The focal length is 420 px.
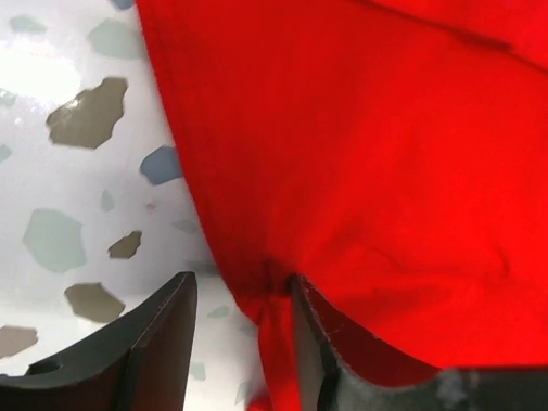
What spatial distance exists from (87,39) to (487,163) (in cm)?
13.6

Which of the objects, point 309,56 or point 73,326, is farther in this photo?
point 73,326

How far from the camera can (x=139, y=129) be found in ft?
0.398

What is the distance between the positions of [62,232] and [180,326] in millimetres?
51

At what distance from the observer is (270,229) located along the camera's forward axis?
141mm

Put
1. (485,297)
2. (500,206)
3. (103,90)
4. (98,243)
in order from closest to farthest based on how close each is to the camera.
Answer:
(103,90)
(98,243)
(500,206)
(485,297)

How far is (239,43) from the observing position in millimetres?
114

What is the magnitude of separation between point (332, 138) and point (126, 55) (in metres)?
0.064

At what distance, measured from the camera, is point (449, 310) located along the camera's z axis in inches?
7.15

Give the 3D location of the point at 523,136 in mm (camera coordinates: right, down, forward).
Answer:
(89, -25, 151)

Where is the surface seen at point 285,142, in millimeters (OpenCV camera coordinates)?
(4, -19, 130)

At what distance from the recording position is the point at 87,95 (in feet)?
0.373

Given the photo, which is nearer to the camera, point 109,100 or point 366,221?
point 109,100

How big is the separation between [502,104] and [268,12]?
8.6 centimetres

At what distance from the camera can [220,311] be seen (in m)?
0.160

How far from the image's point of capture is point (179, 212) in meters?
0.136

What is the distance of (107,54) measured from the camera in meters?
0.110

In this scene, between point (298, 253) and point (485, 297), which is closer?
point (298, 253)

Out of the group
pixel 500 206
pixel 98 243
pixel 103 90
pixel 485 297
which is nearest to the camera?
pixel 103 90

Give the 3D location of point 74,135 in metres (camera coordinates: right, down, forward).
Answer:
(-0.056, -0.020, 0.118)

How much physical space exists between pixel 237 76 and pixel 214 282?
7.4cm

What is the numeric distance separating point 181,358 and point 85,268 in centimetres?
4.8

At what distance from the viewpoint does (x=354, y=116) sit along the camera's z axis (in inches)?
5.13
